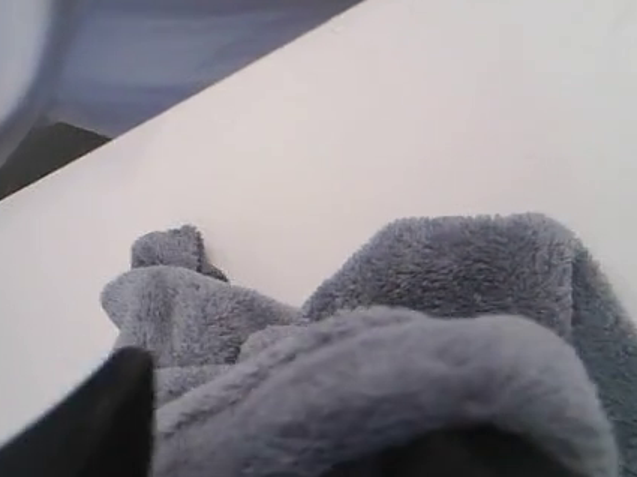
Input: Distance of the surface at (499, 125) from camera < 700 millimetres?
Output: yes
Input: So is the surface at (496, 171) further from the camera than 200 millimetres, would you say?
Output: yes
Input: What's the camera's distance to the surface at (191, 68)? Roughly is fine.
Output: 1147 millimetres
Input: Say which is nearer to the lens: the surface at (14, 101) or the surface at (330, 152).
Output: the surface at (330, 152)
